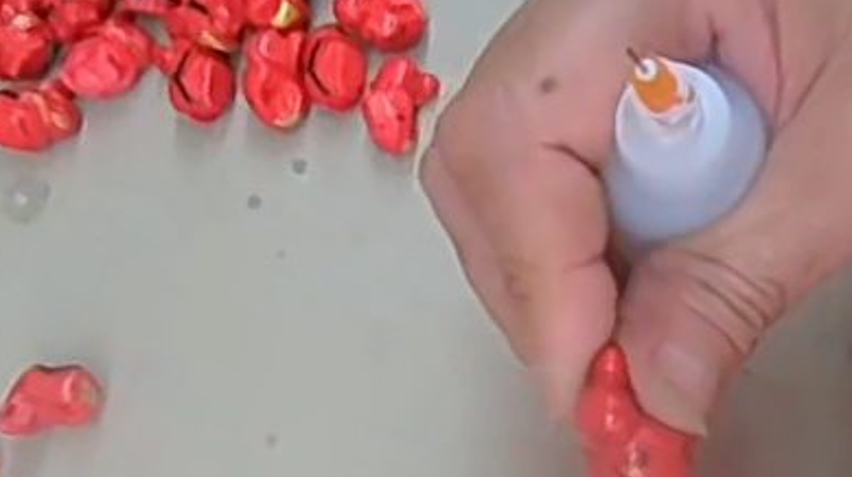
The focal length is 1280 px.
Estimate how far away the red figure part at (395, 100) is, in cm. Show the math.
Edges: (415, 61), (378, 149)
Physical span ≈ 2.2 cm
Span in the image = √((415 - 378)² + (149 - 61)²) = 95 px
Depth = focal length × physical span / span in the image = 1280 × 2.2 / 95 = 29.6 cm
